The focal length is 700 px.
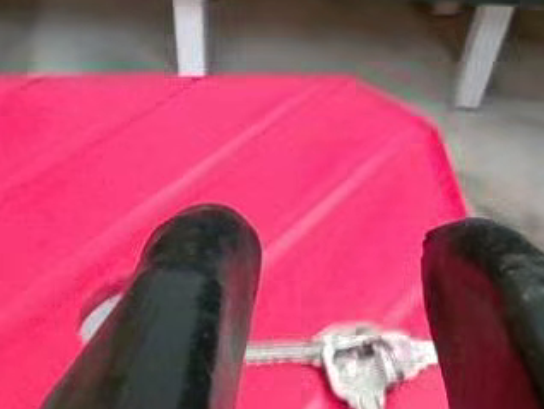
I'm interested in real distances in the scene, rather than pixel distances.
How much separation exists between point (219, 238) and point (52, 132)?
225 millimetres

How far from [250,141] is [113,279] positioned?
0.089 meters

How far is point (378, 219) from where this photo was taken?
268 mm

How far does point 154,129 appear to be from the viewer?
0.296 meters

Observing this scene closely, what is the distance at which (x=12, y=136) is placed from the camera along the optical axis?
0.936ft

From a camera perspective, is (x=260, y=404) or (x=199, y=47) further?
(x=199, y=47)

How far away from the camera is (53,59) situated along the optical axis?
1.054 metres

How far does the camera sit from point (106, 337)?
6.5 cm

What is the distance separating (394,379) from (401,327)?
0.025m

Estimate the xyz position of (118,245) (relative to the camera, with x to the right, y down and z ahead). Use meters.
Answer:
(-0.055, 0.015, 0.251)

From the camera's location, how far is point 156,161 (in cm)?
28.2

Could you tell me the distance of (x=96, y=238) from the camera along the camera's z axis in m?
0.251

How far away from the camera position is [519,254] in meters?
0.077

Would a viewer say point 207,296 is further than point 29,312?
No

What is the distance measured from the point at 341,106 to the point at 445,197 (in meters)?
0.067

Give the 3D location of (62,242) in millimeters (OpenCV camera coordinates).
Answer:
(-75, 13, 248)

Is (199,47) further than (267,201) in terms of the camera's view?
Yes
